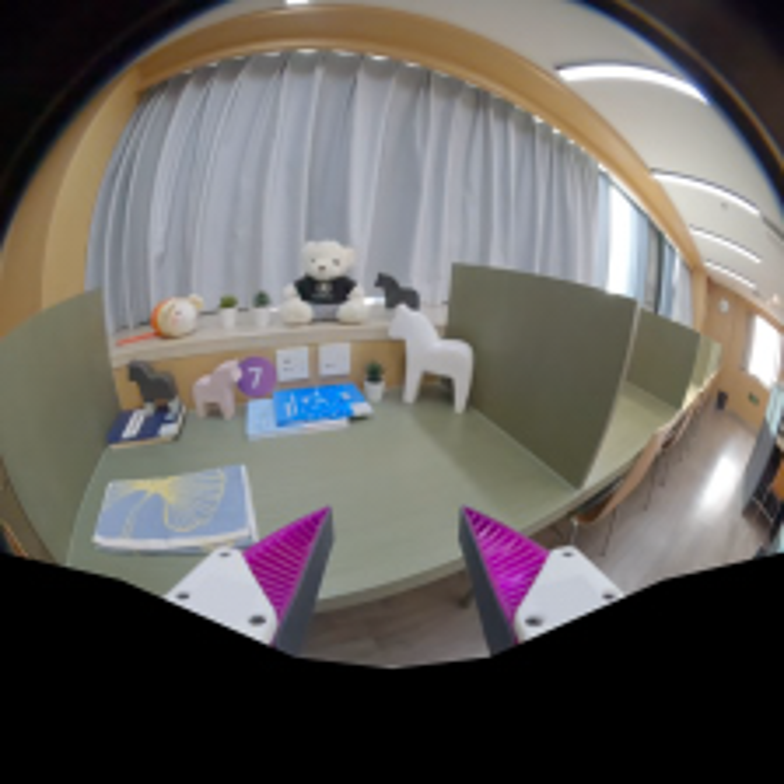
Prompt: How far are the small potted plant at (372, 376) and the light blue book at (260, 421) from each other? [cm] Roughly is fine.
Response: 33cm

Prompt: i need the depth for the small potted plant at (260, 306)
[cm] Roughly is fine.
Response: 79cm

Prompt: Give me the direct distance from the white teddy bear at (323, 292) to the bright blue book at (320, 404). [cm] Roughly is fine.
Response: 32cm

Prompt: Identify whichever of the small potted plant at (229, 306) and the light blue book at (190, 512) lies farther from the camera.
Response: the small potted plant

